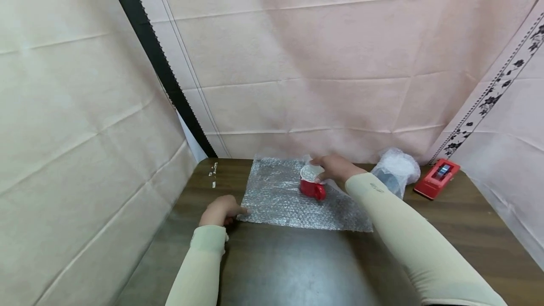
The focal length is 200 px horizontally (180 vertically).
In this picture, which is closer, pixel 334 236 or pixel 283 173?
pixel 334 236

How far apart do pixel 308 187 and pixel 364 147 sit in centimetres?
27.4

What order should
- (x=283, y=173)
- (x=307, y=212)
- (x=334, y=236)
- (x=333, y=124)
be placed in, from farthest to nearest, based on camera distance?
1. (x=283, y=173)
2. (x=333, y=124)
3. (x=307, y=212)
4. (x=334, y=236)

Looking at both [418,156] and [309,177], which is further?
[418,156]

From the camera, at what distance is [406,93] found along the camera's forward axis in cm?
56.5

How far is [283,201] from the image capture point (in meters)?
0.67

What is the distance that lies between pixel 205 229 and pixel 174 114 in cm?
46.3

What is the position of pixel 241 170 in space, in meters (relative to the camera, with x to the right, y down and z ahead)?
(-0.127, 0.077, 0.799)

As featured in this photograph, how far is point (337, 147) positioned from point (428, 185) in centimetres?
30.6

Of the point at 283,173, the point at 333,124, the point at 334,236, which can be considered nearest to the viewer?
the point at 334,236

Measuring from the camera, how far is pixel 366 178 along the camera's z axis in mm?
451

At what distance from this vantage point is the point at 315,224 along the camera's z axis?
0.59 metres

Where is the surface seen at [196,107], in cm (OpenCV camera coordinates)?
(-24.9, -16.3, 65.1)

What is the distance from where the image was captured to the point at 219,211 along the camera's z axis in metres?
0.50

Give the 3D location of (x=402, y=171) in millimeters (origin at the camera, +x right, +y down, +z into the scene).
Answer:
(386, 62, 604)

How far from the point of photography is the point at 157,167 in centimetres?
64.1

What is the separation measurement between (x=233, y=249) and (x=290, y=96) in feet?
1.71

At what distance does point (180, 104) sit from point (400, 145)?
74.1 centimetres

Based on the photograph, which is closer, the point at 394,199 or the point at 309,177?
the point at 394,199

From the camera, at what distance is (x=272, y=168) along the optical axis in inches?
31.10

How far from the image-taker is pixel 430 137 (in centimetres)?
67.5

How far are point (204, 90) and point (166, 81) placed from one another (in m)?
0.10

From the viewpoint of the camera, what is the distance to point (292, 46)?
514 millimetres
